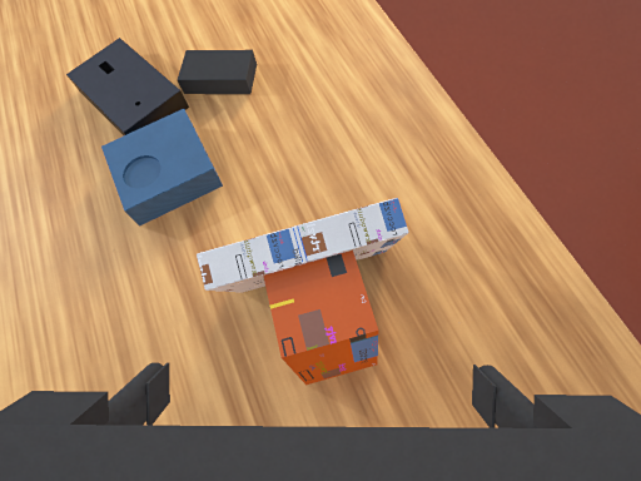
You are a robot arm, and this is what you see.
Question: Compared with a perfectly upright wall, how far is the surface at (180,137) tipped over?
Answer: 90°

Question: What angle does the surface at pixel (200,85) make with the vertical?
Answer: 2°

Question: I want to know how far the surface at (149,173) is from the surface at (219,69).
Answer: 5 inches

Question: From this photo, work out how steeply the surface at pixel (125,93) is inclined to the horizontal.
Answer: 0°

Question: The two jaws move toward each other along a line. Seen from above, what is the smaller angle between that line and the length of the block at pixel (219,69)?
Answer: 5°

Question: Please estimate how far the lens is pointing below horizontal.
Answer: 64°

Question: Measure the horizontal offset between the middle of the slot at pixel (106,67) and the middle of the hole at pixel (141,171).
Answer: 6 inches

